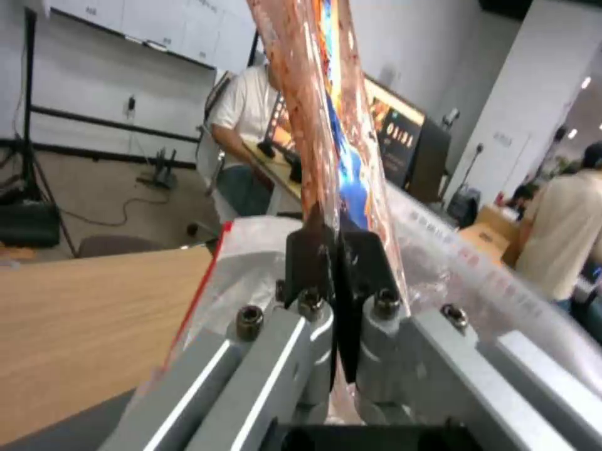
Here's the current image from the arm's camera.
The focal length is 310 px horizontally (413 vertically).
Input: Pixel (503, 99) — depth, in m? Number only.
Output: 4.648
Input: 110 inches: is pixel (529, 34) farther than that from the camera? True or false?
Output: True
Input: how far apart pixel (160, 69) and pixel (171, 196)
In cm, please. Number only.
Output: 81.7
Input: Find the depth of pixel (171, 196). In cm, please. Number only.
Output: 264.9
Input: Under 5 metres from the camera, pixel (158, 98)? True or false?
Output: True
